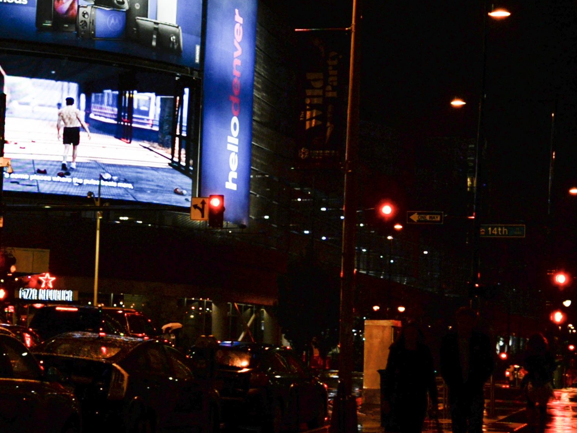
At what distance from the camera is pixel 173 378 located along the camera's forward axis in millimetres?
15953

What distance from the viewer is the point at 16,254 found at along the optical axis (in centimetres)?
6108

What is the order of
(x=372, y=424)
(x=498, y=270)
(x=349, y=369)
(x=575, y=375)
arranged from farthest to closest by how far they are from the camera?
(x=575, y=375) > (x=498, y=270) > (x=372, y=424) > (x=349, y=369)

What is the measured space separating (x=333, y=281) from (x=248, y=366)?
49.3 m

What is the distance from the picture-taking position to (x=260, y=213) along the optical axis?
7703 centimetres

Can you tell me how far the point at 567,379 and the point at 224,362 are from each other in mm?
40393

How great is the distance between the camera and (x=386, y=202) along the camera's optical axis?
75.8 ft

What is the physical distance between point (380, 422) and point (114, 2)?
155ft

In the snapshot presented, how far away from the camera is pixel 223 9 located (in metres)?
69.3

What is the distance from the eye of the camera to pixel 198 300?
226ft

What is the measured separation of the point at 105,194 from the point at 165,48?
953 cm

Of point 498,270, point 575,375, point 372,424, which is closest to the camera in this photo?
point 372,424

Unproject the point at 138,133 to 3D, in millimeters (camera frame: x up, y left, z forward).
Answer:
(4895, 8809, 64988)

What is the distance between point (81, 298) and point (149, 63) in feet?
47.3

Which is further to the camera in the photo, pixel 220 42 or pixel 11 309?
pixel 220 42

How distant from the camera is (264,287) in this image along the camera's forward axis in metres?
74.4

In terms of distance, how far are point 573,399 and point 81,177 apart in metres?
34.4

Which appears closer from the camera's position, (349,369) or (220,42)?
(349,369)

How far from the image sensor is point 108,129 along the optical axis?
64006mm

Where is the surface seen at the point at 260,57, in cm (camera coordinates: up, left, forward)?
(1100, 191, 7693)

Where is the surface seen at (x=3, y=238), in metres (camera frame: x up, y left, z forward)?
(-1.22, 15.77, 60.78)

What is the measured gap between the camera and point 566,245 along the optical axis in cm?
4098
